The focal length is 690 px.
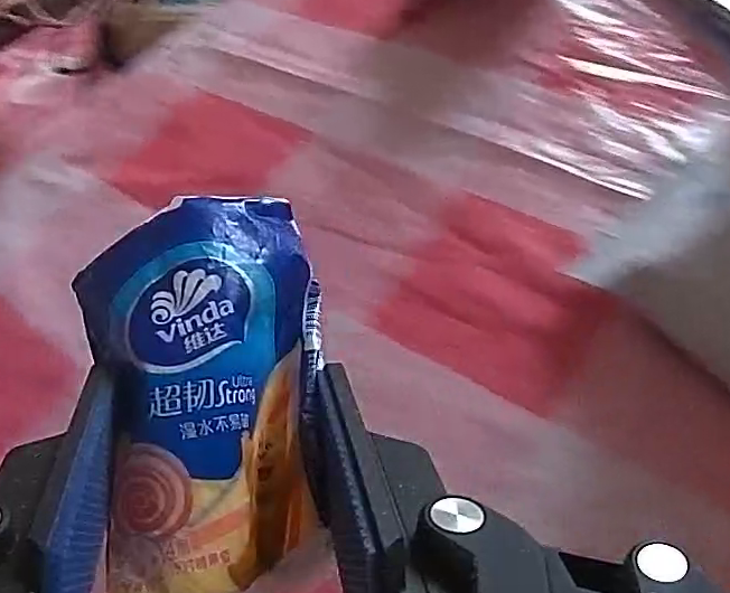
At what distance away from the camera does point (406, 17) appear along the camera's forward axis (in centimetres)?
26.0

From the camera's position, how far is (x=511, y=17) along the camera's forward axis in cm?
25.3

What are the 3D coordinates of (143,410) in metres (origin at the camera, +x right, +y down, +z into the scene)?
(-0.035, 0.019, 0.106)

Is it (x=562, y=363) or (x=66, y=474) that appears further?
(x=562, y=363)

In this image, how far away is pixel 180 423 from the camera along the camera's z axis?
0.106 meters

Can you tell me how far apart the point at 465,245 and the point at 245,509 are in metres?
0.109

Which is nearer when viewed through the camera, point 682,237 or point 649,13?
point 682,237

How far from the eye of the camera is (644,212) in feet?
0.595

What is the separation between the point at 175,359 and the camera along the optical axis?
10.8 centimetres

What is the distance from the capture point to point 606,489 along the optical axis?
5.92 inches

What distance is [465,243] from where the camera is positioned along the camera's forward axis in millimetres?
195

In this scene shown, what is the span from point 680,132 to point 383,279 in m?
0.112

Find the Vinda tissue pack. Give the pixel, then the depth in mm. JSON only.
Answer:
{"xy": [205, 414], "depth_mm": 108}

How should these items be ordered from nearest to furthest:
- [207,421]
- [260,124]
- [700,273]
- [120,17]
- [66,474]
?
[66,474] → [207,421] → [700,273] → [260,124] → [120,17]

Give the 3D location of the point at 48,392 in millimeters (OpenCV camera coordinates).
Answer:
(-89, 29, 182)

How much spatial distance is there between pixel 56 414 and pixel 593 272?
15.0 centimetres

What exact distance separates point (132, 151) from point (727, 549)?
226 mm

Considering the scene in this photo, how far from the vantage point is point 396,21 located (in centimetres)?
25.9
